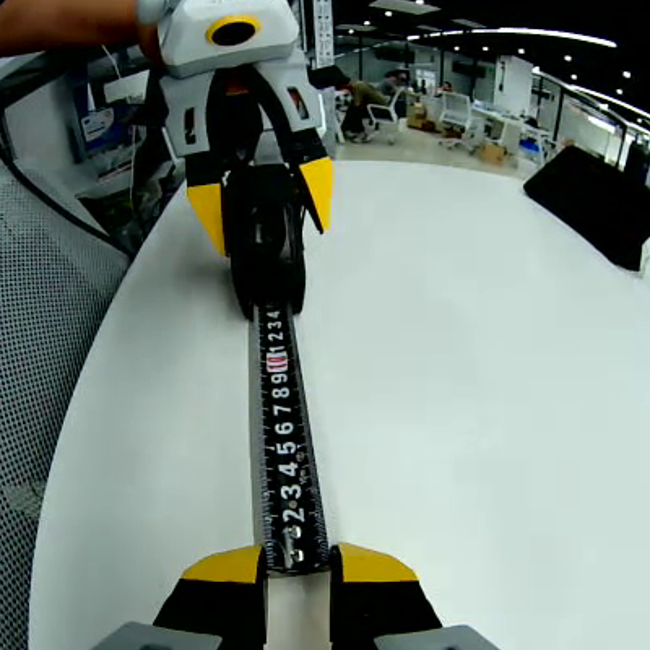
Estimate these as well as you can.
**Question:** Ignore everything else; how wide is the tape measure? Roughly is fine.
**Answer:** 24mm

